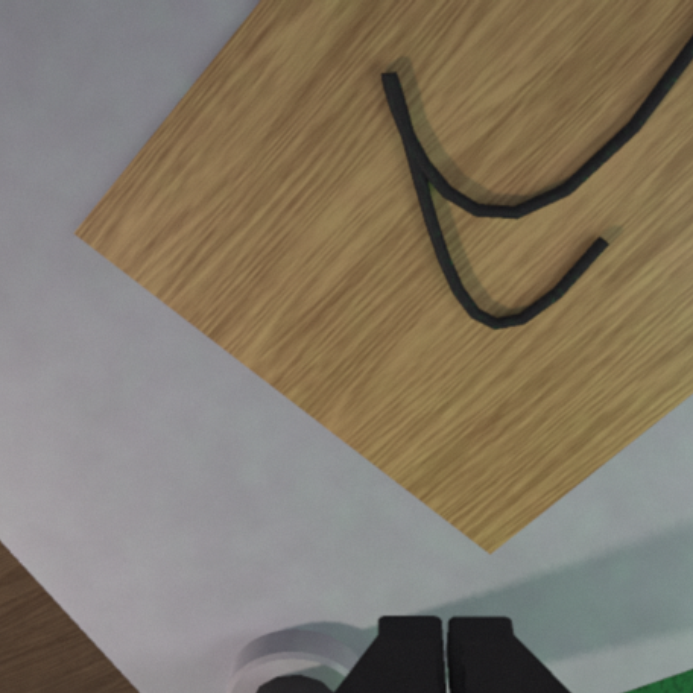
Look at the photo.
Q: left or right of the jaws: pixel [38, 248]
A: Should be left.
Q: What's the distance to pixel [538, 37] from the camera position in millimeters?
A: Estimated at 370mm.
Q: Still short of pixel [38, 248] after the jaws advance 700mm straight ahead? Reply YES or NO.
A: NO.
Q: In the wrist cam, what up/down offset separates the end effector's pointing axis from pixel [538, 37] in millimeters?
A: Should be 54mm up.
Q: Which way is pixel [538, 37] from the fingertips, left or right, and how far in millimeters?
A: Approximately 57mm to the right.
